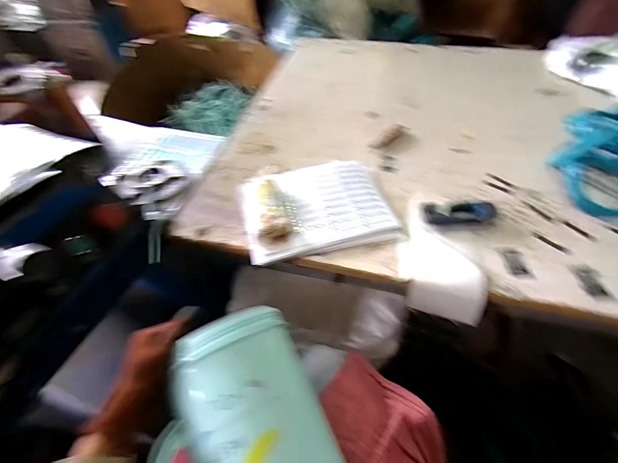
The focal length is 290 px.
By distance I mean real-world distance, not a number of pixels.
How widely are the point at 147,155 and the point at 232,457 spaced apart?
631mm

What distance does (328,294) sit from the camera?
75.0 cm

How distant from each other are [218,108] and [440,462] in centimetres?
122.7

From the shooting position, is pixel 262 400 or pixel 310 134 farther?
pixel 310 134

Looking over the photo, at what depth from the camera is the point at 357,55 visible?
40.75 inches

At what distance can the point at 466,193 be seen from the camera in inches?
23.23

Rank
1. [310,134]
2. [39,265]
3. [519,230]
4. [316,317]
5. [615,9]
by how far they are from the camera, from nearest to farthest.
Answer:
[39,265] < [519,230] < [316,317] < [310,134] < [615,9]

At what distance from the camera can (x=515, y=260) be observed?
483mm

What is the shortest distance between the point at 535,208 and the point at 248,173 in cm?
57.9

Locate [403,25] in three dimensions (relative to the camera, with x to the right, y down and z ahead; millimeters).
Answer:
(475, -1039, 1471)

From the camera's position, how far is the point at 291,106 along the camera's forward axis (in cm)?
81.1

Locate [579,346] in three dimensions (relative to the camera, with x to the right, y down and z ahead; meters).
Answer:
(0.932, 0.398, 1.008)

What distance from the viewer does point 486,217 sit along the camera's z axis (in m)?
0.52

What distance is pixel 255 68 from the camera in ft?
3.83

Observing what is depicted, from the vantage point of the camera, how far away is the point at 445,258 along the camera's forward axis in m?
0.48

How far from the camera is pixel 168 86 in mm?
1142

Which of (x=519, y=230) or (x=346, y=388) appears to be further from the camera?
(x=519, y=230)

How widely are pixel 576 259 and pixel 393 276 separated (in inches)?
12.23

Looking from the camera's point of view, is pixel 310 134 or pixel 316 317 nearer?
pixel 316 317

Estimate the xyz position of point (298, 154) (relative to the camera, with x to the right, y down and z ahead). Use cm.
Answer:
(-2.5, -18.3, 69.2)

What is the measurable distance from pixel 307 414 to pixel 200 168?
1.775 ft

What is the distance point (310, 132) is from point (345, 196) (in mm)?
270

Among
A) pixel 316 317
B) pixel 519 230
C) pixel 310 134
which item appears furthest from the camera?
pixel 310 134
